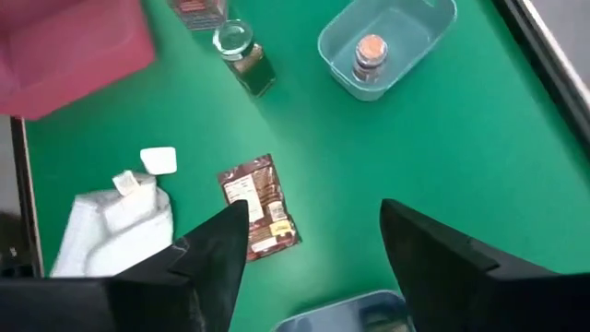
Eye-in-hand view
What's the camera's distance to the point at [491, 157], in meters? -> 0.362m
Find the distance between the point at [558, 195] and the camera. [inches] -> 13.5in
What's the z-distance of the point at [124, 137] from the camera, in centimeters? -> 44.5cm
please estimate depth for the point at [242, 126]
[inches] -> 16.5in
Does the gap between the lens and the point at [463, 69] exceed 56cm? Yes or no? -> no
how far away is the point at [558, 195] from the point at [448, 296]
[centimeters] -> 38.3cm
